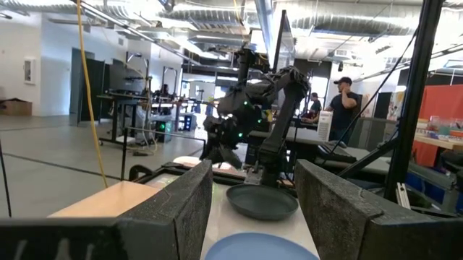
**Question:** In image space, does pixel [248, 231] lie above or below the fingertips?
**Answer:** Below

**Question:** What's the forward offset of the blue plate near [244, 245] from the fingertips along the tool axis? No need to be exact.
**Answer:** 0.24 m

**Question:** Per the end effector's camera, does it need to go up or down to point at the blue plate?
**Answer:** Down

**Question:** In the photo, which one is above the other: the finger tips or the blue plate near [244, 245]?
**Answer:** The finger tips

